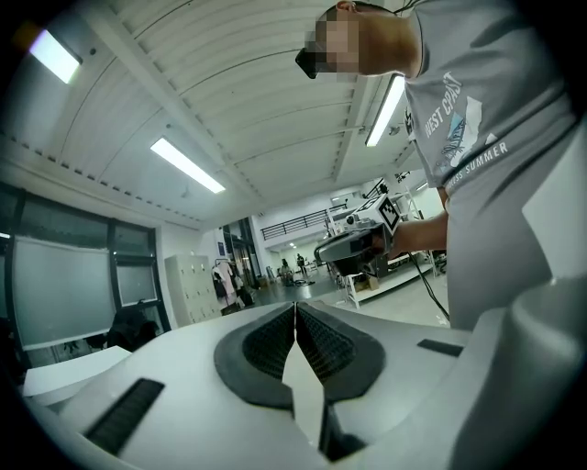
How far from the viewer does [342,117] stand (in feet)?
5.334

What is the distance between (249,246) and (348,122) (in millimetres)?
4307

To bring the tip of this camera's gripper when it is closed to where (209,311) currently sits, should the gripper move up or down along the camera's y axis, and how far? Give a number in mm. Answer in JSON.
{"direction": "down", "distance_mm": 1576}

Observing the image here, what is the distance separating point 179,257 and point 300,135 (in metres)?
2.979

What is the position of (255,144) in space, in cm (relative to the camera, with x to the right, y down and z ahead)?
(-56.6, -131.5, 177.5)

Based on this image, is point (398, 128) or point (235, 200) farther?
point (235, 200)

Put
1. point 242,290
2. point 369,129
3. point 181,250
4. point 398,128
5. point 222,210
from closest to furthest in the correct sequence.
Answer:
1. point 398,128
2. point 369,129
3. point 181,250
4. point 222,210
5. point 242,290

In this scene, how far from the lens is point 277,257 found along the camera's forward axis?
4728 mm

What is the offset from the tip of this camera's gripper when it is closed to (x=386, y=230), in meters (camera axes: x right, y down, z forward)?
(0.162, -0.060, 0.117)

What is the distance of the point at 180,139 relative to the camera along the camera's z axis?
4.018ft

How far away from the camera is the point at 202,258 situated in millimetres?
2761

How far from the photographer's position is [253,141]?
1716 mm

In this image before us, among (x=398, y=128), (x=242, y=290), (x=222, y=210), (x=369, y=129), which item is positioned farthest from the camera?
(x=242, y=290)

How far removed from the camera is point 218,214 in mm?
3466

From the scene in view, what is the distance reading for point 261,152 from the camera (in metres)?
1.962

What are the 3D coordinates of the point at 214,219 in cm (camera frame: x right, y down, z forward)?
(-220.2, -39.7, 348.2)

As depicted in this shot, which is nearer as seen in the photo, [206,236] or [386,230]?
[386,230]

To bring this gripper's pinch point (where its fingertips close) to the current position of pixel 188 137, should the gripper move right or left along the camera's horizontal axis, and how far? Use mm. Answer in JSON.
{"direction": "left", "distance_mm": 1317}

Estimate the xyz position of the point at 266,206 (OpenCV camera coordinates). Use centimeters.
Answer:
(-69.4, -70.7, 337.7)

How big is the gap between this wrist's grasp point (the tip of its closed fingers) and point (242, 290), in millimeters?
4468

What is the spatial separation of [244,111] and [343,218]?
247.3 centimetres

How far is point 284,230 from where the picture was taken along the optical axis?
176.62 inches

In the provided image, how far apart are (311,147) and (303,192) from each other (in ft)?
4.199

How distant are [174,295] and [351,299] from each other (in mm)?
3560

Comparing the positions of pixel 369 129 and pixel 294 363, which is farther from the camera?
pixel 369 129

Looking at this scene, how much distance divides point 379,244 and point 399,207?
389.4cm

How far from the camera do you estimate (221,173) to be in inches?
82.59
